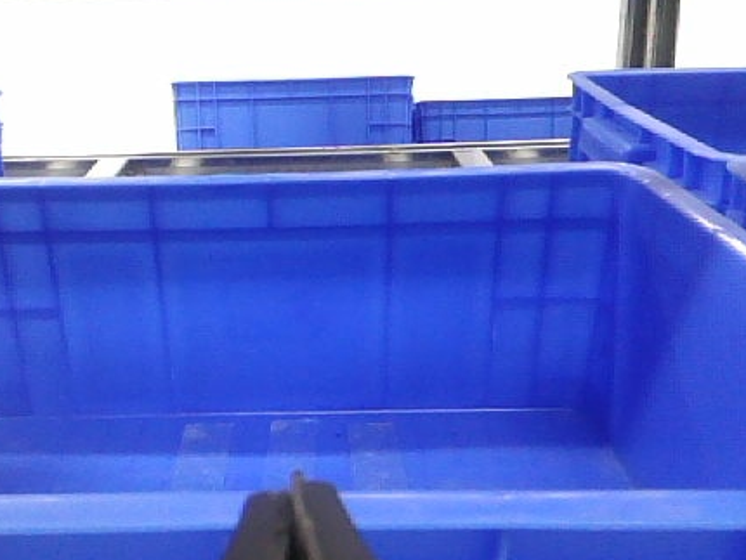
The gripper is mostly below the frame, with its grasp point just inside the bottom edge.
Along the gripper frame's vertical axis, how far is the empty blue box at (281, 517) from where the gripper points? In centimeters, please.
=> Up 1.3cm
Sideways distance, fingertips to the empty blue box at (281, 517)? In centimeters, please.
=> Left 0.2cm
